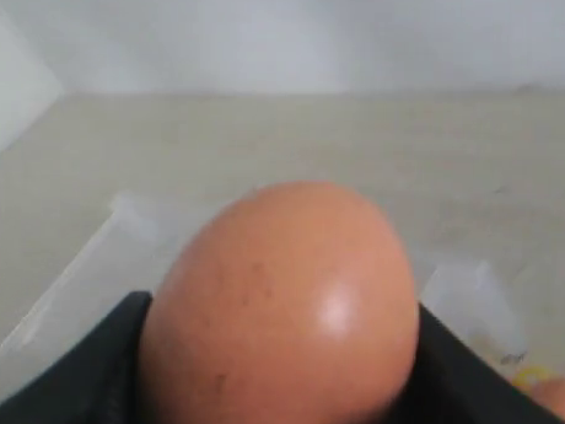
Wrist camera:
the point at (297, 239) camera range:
9.0 cm
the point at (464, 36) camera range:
51.0 cm
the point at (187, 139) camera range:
72.4 cm
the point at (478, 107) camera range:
51.6 cm
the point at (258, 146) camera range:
63.5 cm
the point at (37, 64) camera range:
99.8 cm
